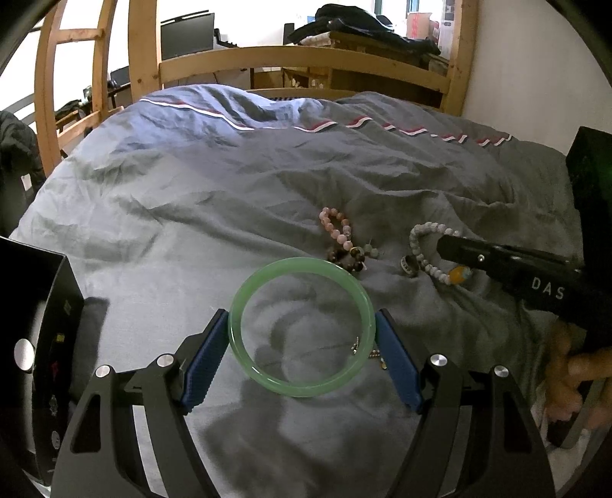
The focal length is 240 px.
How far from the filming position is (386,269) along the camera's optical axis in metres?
0.186

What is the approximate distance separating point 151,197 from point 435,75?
3.113ft

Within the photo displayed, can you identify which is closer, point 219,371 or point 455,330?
point 219,371

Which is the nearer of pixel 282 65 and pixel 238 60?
pixel 238 60

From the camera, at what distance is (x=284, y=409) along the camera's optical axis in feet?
0.382

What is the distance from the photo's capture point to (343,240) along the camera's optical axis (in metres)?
0.196

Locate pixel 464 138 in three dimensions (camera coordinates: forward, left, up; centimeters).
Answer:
(40.2, -36.9, 26.7)

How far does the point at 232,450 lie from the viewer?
0.094m

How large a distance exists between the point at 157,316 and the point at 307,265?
117 mm

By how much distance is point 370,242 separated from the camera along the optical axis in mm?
212

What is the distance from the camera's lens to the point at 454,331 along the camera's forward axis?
0.489 ft

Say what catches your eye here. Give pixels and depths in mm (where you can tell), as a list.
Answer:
- thin chain [375,354]
- rumpled grey duvet [171,199]: 189 mm
- small ring [409,264]
- green bangle [302,327]

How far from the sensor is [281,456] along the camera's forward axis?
0.096 metres

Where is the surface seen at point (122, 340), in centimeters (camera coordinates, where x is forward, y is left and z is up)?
(12.6, 13.3, -6.2)

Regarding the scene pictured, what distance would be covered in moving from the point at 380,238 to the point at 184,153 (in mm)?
266

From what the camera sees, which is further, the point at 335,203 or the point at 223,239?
the point at 335,203

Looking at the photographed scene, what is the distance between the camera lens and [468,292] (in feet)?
0.549

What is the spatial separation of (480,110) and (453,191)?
75.7 centimetres
